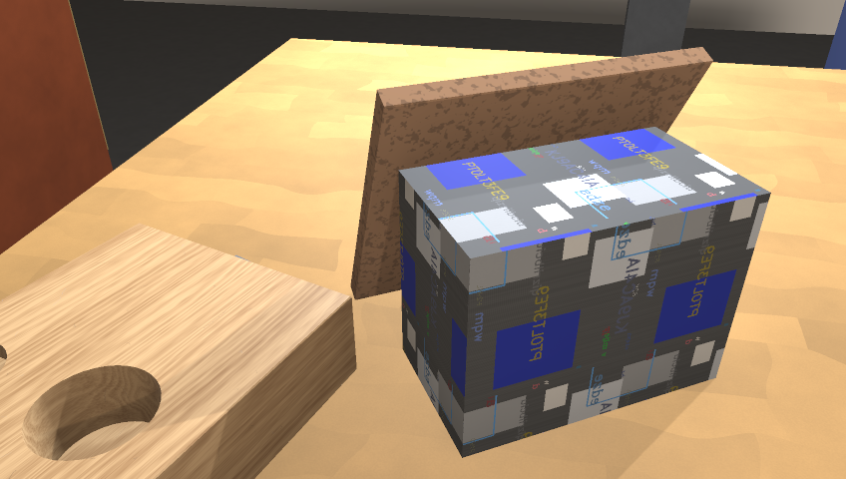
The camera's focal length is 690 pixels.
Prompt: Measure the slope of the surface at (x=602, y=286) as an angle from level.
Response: 90 degrees.

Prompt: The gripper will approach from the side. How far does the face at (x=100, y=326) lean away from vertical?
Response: 90 degrees.

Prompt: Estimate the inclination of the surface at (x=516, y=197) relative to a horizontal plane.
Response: 0 degrees.

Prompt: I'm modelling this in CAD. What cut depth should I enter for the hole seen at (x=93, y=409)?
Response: 30 millimetres.

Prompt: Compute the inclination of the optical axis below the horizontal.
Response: 32 degrees.

